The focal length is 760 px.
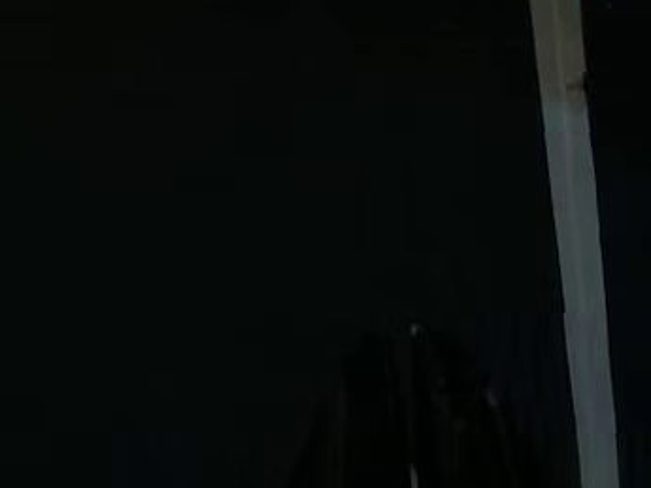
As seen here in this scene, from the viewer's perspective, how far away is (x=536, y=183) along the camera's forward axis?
54.1cm

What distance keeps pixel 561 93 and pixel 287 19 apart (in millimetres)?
197

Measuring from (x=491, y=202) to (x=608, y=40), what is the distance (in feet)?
0.45

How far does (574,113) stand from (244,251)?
273 mm

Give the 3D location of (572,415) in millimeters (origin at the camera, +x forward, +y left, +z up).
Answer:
(601, -203, -141)

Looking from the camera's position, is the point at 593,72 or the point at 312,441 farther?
the point at 593,72

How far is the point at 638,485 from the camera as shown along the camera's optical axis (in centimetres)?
60.8

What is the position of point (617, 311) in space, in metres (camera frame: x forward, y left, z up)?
(0.559, -0.222, -0.052)

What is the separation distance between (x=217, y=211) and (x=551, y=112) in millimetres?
265

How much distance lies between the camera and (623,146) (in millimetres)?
513

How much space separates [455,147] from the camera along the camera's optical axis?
545 mm

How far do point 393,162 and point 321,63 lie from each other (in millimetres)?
88

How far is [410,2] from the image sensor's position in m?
0.52

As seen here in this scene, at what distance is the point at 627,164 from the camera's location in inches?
20.40

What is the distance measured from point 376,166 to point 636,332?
236 millimetres

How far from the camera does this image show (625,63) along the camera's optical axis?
0.49m

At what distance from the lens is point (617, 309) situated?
558 mm

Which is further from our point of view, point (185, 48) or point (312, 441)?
point (185, 48)

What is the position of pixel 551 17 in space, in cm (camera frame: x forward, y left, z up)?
(49.8, -15.0, 15.0)

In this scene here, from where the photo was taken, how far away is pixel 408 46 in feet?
1.74

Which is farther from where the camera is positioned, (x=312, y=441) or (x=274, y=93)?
(x=274, y=93)
